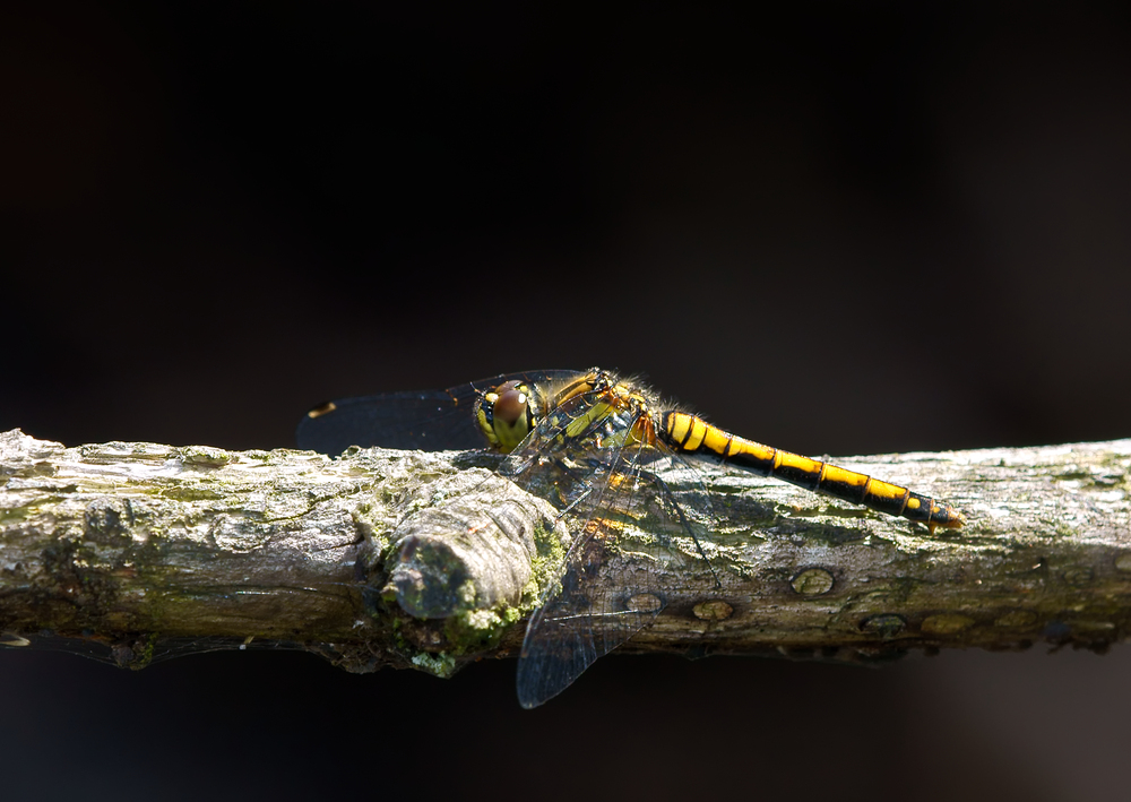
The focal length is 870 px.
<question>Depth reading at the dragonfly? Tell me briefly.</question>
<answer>Its depth is about 5.0 centimetres.</answer>
